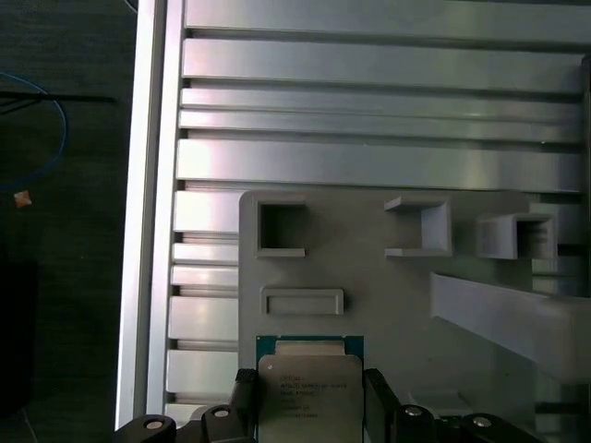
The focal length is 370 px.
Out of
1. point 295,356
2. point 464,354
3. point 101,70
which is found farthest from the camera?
point 101,70

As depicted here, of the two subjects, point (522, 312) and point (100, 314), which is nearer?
point (522, 312)

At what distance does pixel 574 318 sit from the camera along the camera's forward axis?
129mm

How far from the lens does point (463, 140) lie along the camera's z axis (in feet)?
0.920

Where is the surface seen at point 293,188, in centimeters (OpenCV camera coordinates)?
(-0.2, -2.8, 27.8)

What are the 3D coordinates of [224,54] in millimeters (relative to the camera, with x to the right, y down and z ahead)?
(-55, -133, 282)

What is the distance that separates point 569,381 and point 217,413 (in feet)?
0.404

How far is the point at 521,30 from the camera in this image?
0.283 metres

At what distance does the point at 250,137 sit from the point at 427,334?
198 mm

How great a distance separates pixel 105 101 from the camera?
116.1 centimetres

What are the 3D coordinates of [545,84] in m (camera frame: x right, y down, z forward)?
(0.194, -0.110, 0.281)

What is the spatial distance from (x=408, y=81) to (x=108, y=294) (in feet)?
3.707

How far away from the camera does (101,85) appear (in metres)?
1.163

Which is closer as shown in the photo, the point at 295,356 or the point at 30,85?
the point at 295,356

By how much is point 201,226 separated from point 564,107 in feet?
0.968

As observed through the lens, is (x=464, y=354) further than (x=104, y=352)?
No

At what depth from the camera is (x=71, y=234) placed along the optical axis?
1.142 m

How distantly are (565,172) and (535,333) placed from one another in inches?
7.67

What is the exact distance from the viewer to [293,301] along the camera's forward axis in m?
0.256

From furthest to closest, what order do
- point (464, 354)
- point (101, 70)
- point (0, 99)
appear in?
point (101, 70) > point (0, 99) > point (464, 354)

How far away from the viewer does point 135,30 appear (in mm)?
1166

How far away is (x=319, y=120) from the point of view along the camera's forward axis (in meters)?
0.280
